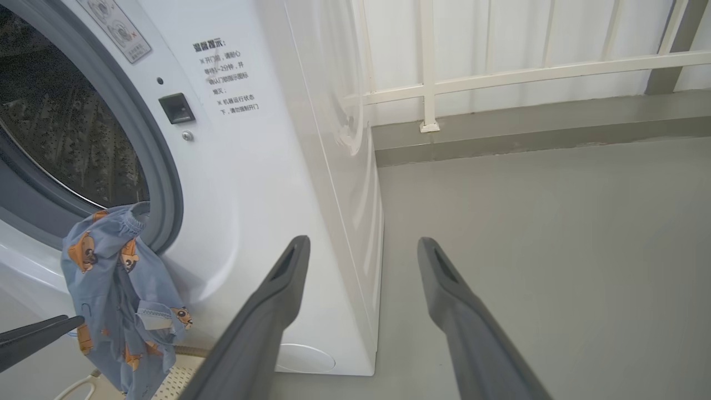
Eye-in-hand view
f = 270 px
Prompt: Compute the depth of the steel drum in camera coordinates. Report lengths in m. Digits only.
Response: 0.435

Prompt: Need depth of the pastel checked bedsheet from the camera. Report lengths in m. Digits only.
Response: No pastel checked bedsheet in this image.

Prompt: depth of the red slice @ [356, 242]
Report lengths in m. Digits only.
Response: Red slice not visible.

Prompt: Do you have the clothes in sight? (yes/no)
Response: Yes.

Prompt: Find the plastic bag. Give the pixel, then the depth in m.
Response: Can't see any plastic bag.

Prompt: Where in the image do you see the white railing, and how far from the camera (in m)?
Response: [501, 79], 0.856m

